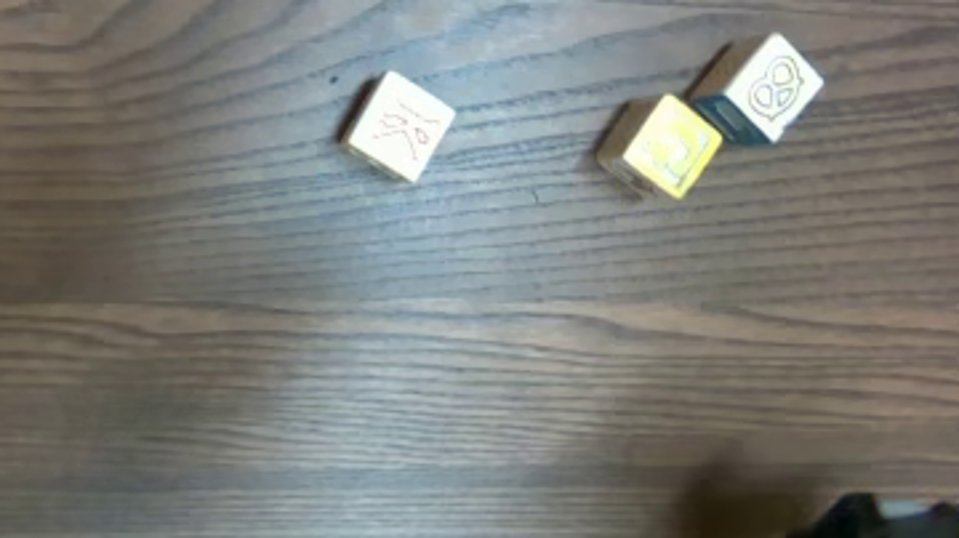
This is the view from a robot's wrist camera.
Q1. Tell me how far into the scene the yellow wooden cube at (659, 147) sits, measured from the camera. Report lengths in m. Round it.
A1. 0.33 m

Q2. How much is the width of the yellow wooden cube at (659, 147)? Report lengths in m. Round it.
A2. 0.04 m

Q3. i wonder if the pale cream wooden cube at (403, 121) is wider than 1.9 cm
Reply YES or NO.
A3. YES

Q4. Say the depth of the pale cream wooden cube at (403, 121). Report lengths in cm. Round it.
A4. 31 cm

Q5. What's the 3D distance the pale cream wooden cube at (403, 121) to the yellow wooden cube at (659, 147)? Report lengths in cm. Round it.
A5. 10 cm

